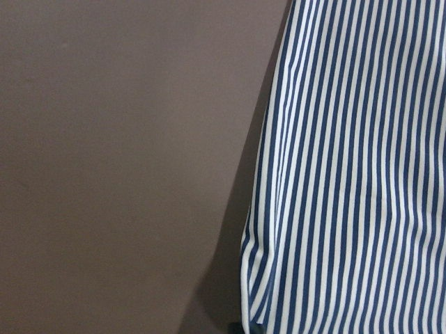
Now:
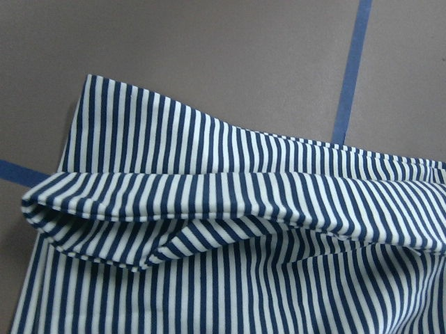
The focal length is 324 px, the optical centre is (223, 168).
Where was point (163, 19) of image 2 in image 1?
out of view
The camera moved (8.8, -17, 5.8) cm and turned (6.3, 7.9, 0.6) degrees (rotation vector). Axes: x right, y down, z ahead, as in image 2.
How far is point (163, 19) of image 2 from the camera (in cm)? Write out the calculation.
In image 1: out of view, so can't triangulate
Depth by eye ≈ 22.9 cm
